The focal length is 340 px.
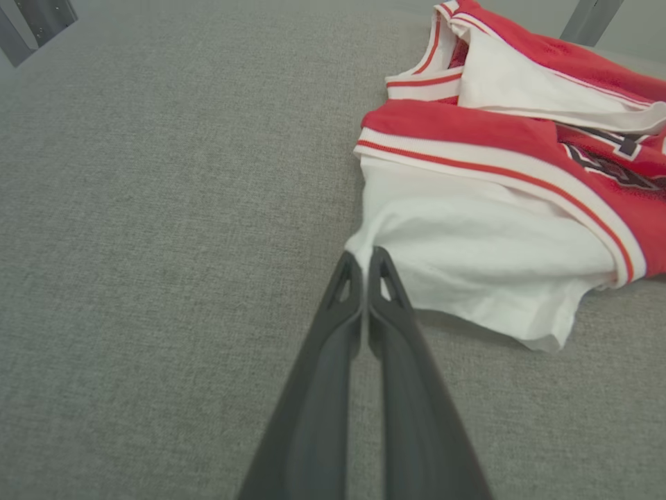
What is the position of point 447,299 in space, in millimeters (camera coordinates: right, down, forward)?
(49, 21, 142)

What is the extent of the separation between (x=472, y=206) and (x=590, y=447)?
4.38 inches

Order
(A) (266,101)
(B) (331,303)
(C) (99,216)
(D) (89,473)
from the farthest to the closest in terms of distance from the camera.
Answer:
(A) (266,101) > (C) (99,216) > (D) (89,473) > (B) (331,303)

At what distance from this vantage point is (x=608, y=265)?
5.42 inches

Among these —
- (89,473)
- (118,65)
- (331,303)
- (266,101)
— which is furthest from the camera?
(118,65)

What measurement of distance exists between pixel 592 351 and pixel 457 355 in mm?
64

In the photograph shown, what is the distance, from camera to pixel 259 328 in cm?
14.9

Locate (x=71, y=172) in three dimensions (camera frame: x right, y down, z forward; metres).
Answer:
(-0.144, -0.043, 0.189)

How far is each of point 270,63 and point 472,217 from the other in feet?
0.64

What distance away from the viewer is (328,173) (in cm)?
19.0

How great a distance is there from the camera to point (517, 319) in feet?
0.47

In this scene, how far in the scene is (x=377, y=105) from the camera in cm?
22.1

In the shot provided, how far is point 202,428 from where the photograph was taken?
133 millimetres

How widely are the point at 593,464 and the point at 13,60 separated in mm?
923

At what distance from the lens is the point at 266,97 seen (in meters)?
0.22

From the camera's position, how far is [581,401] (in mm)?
139

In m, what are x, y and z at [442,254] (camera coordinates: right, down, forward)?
(0.044, 0.002, 0.132)

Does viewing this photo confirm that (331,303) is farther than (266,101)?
No

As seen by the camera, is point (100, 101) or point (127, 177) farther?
point (100, 101)

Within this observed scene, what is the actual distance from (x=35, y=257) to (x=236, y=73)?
0.17 m

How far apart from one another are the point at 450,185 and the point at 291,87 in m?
0.14

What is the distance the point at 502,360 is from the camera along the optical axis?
14.6 cm

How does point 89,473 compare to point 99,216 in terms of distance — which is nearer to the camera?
point 89,473
